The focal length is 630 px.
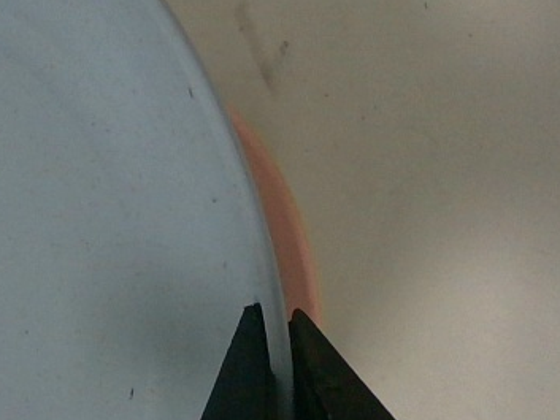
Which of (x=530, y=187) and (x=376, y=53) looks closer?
(x=530, y=187)

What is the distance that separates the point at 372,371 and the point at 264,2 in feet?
0.475

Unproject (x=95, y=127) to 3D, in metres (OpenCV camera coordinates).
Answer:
(-0.036, -0.016, 0.119)

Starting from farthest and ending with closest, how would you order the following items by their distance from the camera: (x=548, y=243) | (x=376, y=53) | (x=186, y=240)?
(x=376, y=53) → (x=548, y=243) → (x=186, y=240)

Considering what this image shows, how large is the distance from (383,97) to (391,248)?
0.178 feet

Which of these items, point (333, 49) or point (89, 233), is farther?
point (333, 49)

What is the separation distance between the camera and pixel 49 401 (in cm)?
12.7

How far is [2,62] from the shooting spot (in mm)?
127

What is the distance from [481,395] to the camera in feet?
0.695

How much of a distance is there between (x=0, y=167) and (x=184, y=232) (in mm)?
47

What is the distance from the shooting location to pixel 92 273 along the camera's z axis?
0.400 ft

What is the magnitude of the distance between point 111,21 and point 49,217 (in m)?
0.042

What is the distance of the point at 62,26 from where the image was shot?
117 mm

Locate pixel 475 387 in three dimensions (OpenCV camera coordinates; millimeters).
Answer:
(61, 56, 213)

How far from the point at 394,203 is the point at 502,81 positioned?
55 mm

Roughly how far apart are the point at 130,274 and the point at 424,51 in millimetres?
155

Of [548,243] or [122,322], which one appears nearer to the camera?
[122,322]

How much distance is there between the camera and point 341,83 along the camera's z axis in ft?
0.780

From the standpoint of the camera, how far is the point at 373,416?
0.078 meters

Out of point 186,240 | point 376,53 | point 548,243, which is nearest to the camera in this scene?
point 186,240

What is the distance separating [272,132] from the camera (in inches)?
9.49

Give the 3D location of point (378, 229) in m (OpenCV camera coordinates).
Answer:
(0.033, 0.006, 0.226)

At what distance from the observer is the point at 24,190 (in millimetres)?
126
